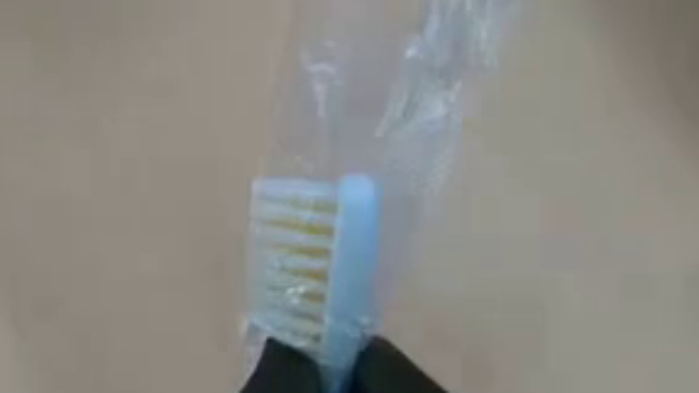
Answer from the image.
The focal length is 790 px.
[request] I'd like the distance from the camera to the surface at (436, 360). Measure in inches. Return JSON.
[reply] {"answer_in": 8.3}
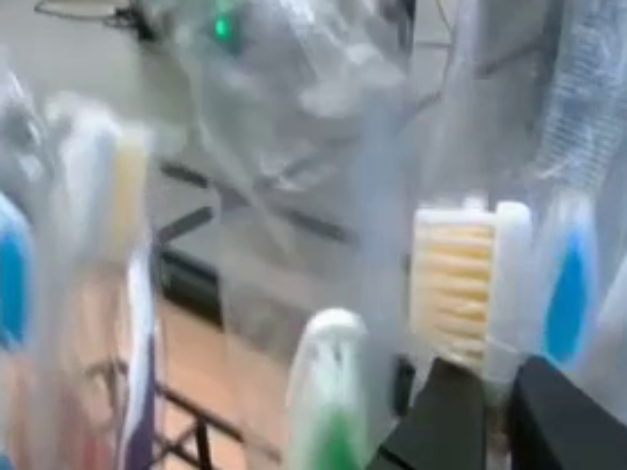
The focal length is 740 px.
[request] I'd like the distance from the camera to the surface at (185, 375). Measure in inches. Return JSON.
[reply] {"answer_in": 14.5}
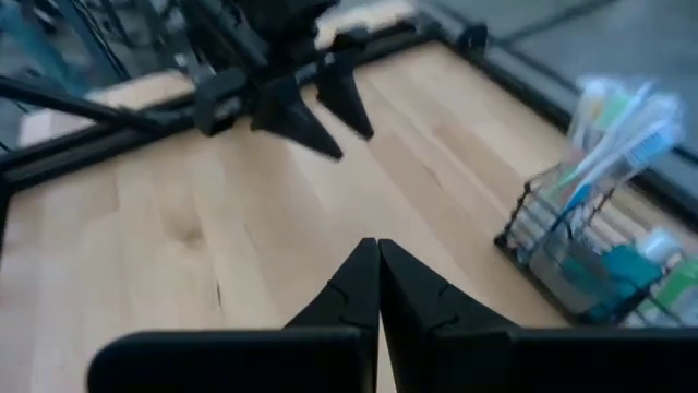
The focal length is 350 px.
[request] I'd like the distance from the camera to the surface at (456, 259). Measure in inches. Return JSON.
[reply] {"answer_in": 14.8}
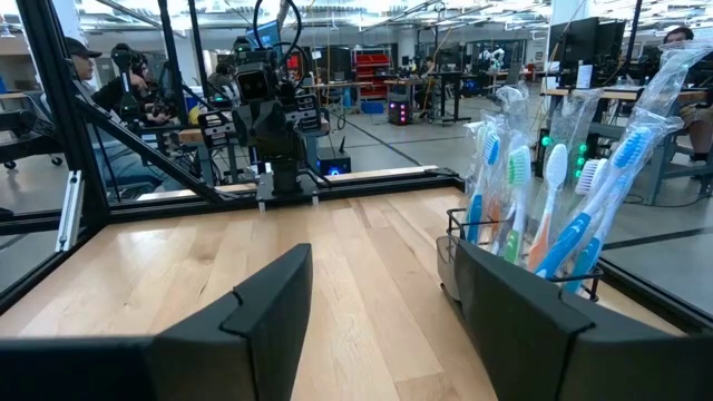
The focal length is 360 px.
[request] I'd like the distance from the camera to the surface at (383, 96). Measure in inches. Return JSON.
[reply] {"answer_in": 216.8}
